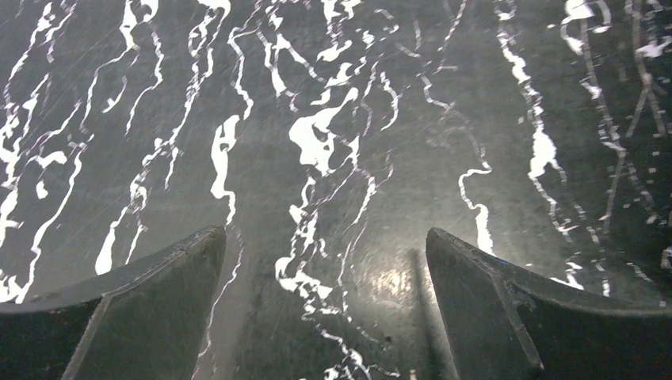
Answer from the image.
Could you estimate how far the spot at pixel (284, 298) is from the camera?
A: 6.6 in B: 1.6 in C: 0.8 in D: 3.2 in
A
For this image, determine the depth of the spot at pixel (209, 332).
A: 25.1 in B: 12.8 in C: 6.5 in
C
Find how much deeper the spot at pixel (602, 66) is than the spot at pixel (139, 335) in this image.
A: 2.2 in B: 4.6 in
B
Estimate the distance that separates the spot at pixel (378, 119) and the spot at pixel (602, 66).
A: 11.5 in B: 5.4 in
B
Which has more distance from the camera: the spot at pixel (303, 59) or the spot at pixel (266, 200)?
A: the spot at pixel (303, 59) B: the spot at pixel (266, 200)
A
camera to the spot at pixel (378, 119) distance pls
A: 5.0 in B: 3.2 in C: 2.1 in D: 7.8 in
D
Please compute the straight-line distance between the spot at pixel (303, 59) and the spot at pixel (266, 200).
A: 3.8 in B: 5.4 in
A
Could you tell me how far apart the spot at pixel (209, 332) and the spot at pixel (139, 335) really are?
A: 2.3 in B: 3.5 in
B
